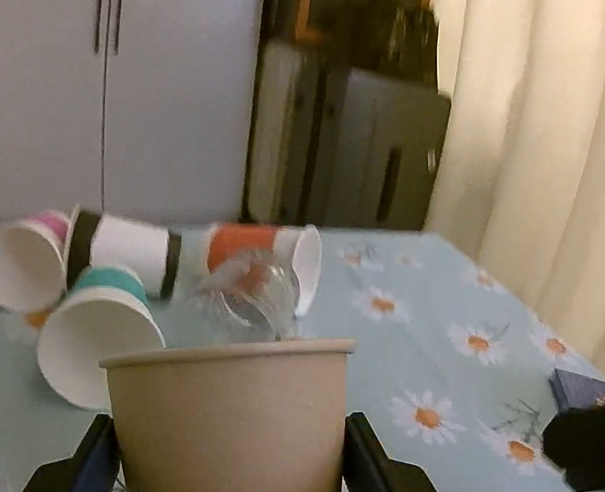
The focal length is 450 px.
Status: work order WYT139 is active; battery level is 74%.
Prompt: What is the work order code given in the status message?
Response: WYT139

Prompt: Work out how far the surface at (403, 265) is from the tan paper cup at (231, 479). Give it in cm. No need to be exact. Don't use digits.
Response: Forty-six centimetres

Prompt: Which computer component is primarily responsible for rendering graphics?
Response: The graphics processing unit (GPU)

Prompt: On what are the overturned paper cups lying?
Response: On a floral tablecloth

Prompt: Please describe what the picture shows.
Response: A gripper holds a tan cup in front of several paper cups and a clear plastic item lying on a light blue tablecloth with a daisy pattern, with pale cabinet doors and a cream curtain in the background.

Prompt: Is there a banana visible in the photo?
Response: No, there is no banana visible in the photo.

